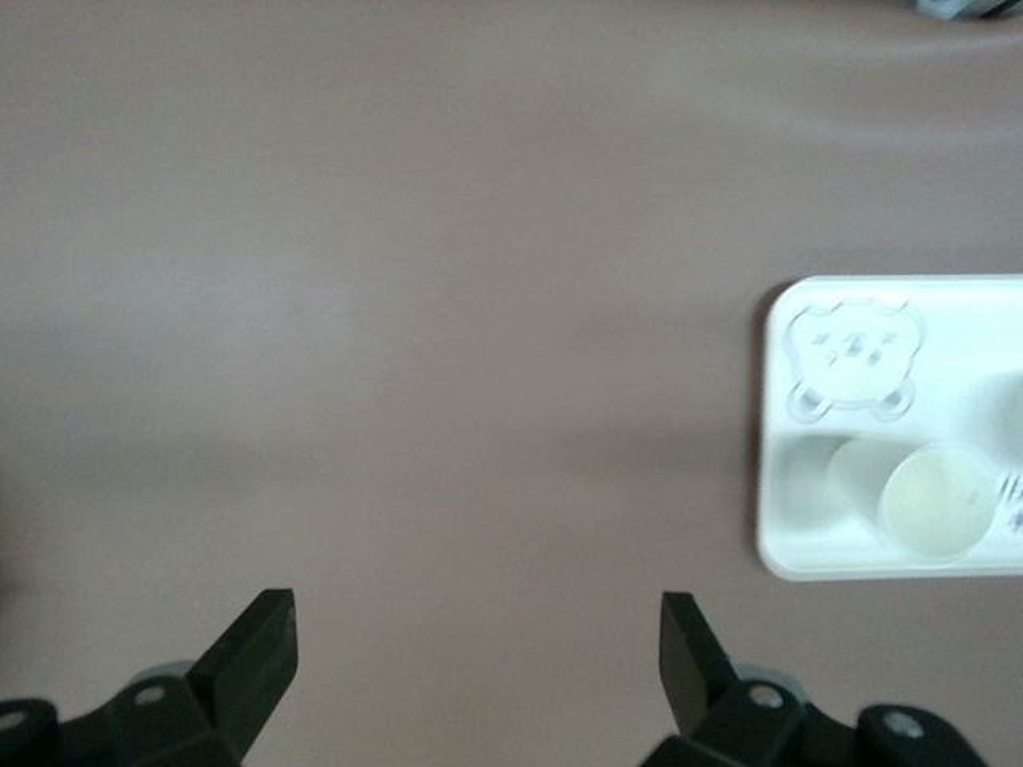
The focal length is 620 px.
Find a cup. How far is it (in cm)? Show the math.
Position in the image: (929, 496)
Endpoints: (907, 548), (913, 446)
Size in pixels = sqrt((913 - 907)**2 + (548 - 446)**2) = 102 px
True size ~ 6.7 cm
Depth = focal length * true size / size in pixels = 620 * 6.7 / 102 = 40.7 cm
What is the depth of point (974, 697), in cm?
48.8
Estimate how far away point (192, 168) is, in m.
0.426
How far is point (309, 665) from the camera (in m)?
0.470
